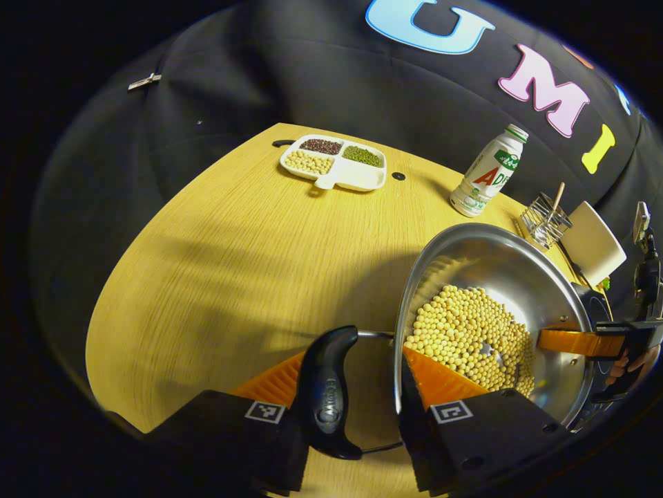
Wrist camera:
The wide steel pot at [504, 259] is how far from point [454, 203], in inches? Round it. Around 7in.
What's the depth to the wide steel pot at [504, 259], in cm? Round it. Maybe 19cm.
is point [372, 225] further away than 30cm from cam no
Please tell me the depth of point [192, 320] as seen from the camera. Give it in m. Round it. It's about 0.14m away.
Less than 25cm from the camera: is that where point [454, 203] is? no
